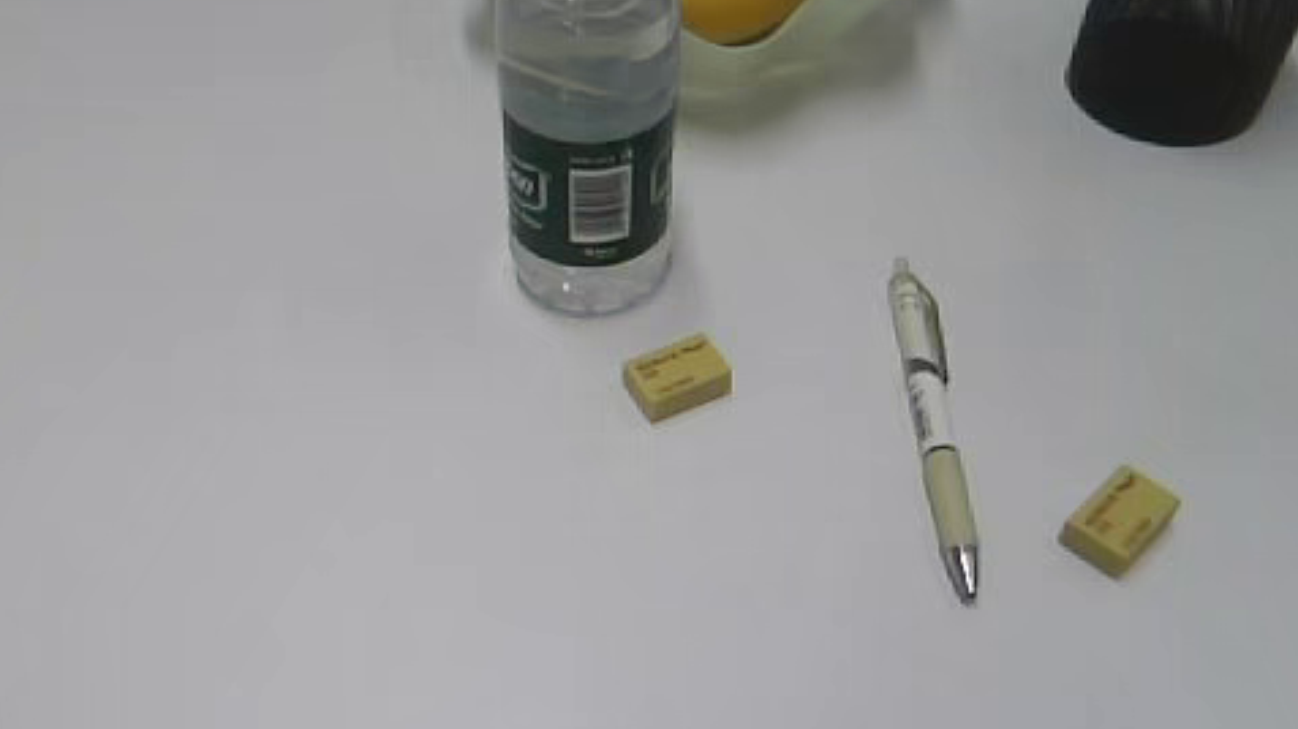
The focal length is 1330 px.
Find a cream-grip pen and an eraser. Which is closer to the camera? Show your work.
Cream-grip pen: pixel (910, 300), depth ≈ 47.4 cm
Eraser: pixel (1122, 518), depth ≈ 41.0 cm
Depths: 41.0 < 47.4
Closer: eraser
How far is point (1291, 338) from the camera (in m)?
0.47
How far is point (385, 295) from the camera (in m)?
0.49
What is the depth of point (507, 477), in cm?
43.9
